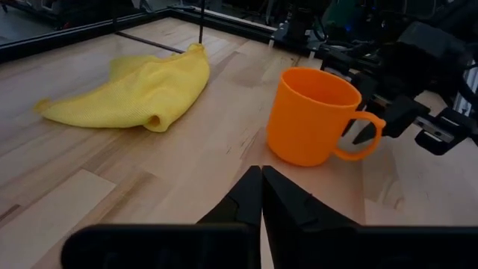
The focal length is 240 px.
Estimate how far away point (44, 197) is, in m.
0.204
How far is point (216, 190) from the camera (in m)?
0.242
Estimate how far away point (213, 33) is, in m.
0.639
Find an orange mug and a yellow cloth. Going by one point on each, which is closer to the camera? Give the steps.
Orange mug: pixel (297, 122), depth ≈ 25.1 cm
Yellow cloth: pixel (154, 86), depth ≈ 31.7 cm
Compare the depths: 25.1 < 31.7
Closer to the camera: orange mug
